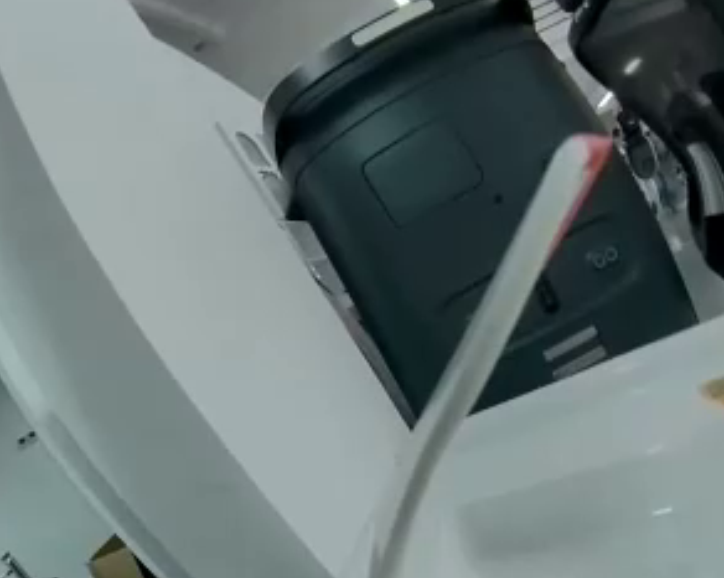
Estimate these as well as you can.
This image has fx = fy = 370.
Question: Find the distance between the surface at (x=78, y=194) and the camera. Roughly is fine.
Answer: Around 248 millimetres

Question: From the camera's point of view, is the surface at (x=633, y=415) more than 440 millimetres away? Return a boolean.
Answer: False

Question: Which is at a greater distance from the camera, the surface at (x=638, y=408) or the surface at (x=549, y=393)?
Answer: The surface at (x=549, y=393)

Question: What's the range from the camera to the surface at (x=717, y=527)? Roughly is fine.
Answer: Around 141 millimetres

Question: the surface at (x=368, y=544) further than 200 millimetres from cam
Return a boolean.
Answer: True

